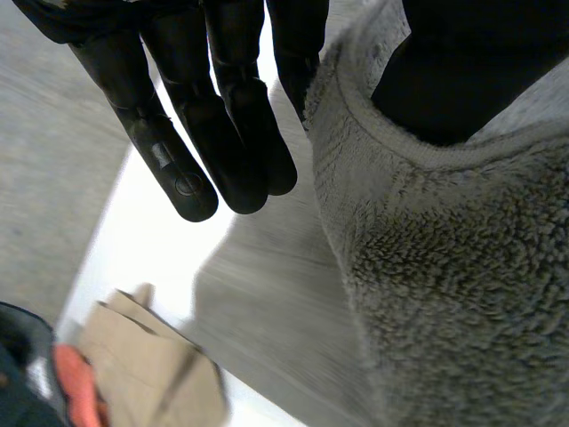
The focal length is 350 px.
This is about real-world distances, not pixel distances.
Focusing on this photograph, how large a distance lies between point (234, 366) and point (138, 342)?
8.7 cm

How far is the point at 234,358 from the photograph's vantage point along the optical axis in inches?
10.46

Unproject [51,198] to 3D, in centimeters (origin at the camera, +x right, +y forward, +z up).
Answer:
(-35.9, 53.1, 2.7)

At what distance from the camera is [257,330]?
0.266 m

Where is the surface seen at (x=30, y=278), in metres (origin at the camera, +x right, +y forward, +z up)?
(-0.384, 0.521, -0.094)

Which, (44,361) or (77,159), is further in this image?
(77,159)

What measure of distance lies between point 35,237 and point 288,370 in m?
0.478

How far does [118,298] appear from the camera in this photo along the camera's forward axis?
359 millimetres

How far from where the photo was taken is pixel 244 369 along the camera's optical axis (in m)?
0.258

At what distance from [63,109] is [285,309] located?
0.492 meters

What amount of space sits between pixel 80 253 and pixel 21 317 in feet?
0.639

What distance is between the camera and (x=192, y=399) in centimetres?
24.8

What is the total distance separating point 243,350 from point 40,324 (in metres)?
0.267

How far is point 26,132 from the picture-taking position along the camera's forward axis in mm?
501

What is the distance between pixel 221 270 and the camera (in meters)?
0.313

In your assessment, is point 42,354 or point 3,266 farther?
point 3,266

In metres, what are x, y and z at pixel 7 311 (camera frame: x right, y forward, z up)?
(-0.308, 0.384, -0.106)

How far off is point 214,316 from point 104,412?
11.1cm

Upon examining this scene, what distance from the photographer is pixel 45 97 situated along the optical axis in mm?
512

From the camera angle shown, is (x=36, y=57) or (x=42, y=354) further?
(x=36, y=57)

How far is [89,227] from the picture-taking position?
57.3 cm
